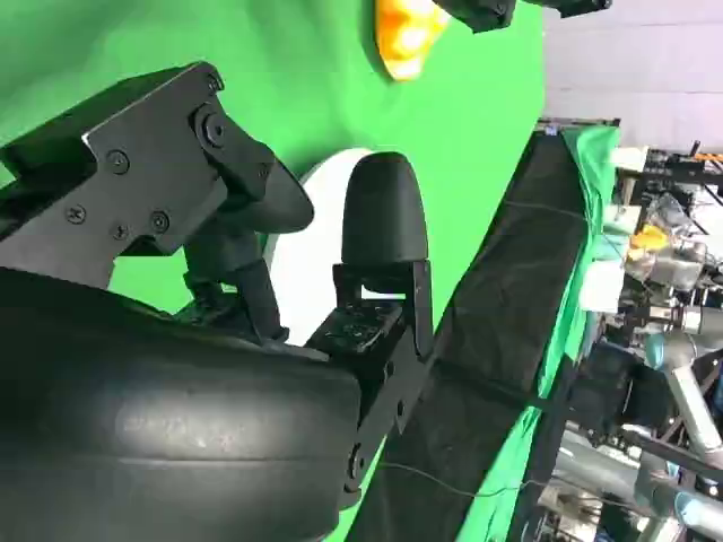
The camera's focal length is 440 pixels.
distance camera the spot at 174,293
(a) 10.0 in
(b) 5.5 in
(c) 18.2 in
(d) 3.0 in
(a)
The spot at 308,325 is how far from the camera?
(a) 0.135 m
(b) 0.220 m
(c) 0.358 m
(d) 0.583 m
(c)
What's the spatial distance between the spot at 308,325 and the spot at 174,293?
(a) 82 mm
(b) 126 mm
(b)
